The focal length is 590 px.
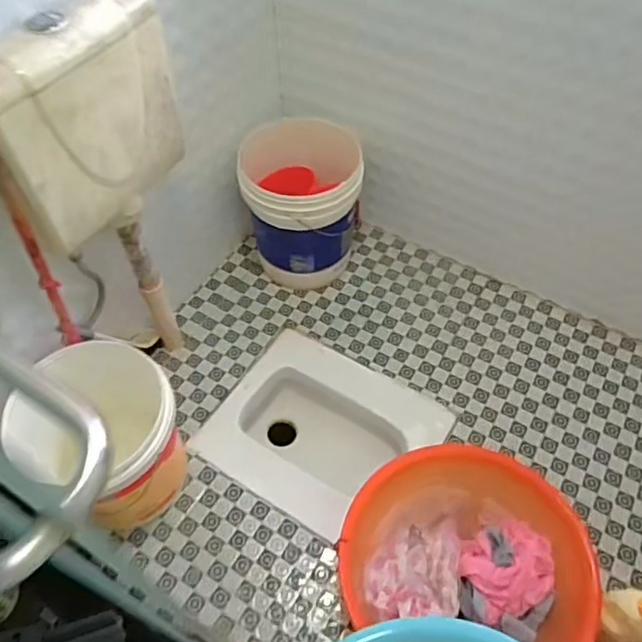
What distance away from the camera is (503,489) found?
131.8cm

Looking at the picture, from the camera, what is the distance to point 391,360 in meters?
1.582

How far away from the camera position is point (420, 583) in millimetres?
1200

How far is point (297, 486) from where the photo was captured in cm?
138.0

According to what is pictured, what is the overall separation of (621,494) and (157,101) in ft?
4.265

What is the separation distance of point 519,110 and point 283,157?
62.2 cm

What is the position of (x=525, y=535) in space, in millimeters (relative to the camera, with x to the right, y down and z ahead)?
(430, 451, 1246)

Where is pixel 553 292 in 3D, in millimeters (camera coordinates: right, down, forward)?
(664, -82, 1697)

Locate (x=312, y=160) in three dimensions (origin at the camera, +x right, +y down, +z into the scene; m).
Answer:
(-0.025, -0.452, 1.678)

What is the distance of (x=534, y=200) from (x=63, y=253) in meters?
1.172

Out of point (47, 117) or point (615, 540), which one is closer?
point (47, 117)

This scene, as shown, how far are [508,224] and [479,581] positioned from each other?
0.955 metres

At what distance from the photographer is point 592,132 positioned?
4.447 feet

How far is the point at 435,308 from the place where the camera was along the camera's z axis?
168.4 cm

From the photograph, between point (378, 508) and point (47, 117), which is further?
point (378, 508)

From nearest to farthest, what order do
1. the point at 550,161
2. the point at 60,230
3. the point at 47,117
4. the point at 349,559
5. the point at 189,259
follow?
the point at 47,117, the point at 60,230, the point at 349,559, the point at 550,161, the point at 189,259

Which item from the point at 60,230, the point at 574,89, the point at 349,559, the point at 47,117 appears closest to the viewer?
the point at 47,117

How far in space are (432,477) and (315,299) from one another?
0.637 metres

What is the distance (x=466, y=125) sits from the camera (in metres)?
1.527

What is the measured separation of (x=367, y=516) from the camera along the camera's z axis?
1.230m

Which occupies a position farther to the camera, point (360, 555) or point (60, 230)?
point (360, 555)

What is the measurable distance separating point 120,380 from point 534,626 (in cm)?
93.4

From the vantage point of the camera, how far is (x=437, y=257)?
1.812 m
